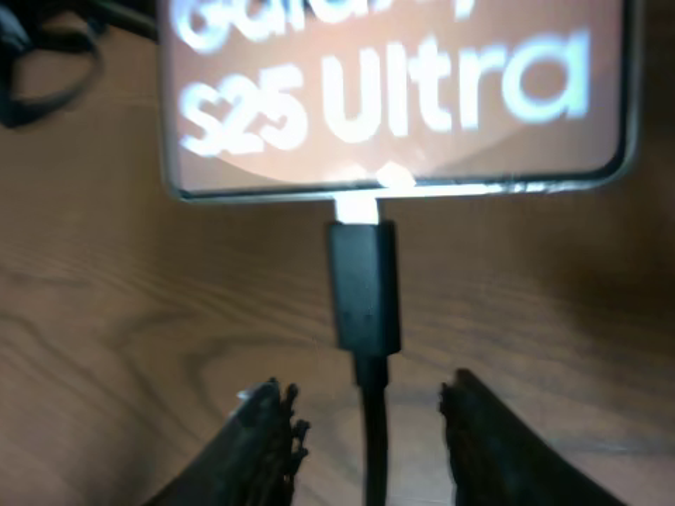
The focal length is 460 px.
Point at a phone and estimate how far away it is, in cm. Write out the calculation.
Position in the image: (383, 97)
Endpoints: (162, 100), (634, 100)
Span in pixels = 634 - 162 = 472 px
True span ≈ 7.1 cm
Depth = focal length × true span / span in pixels = 460 × 7.1 / 472 = 6.9 cm
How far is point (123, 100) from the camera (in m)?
0.468
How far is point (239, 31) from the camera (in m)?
0.071
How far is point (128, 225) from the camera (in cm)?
39.6
